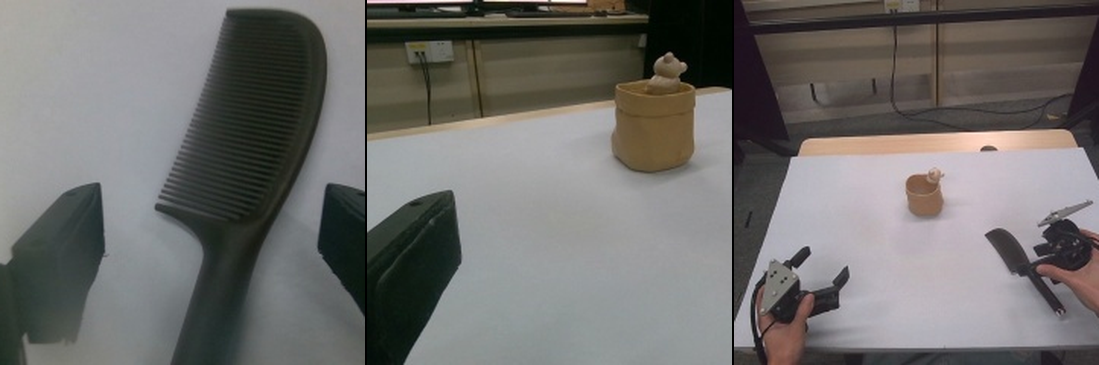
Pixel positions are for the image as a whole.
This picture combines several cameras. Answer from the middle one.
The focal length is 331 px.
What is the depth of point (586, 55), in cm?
162.5
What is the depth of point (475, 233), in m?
0.247
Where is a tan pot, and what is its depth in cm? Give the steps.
Pixel: (653, 127)
Endpoints: (617, 124), (693, 128)
Span in pixels = √((693 − 617)² + (128 − 124)²) = 76 px
Actual span ≈ 7.5 cm
Depth = focal length × actual span ÷ span in pixels = 331 × 7.5 ÷ 76 = 32.7 cm
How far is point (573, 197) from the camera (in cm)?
29.3
